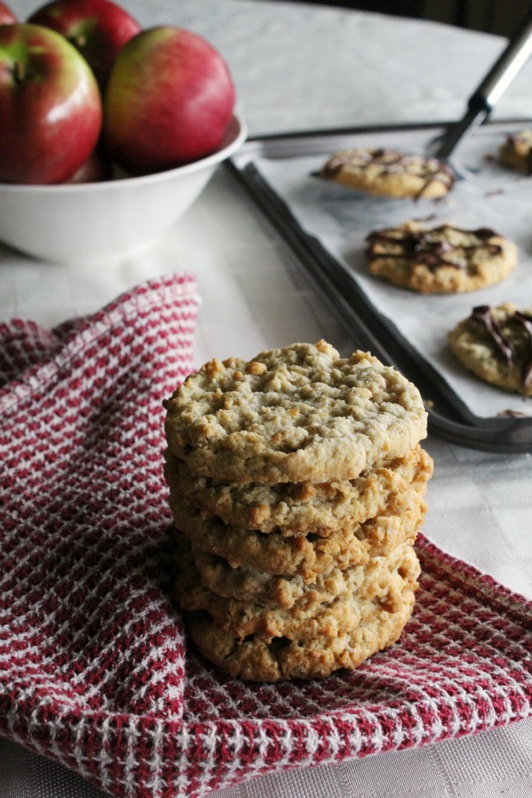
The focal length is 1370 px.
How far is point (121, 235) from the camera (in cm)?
63.6
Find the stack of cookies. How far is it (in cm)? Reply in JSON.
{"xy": [295, 508], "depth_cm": 41.1}
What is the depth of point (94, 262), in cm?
65.1
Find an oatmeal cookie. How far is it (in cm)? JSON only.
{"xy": [297, 497], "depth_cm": 41.1}
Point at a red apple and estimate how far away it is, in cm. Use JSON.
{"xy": [166, 101], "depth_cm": 61.4}
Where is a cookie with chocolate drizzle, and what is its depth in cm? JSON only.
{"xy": [439, 257], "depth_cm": 63.4}
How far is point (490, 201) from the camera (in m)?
0.711
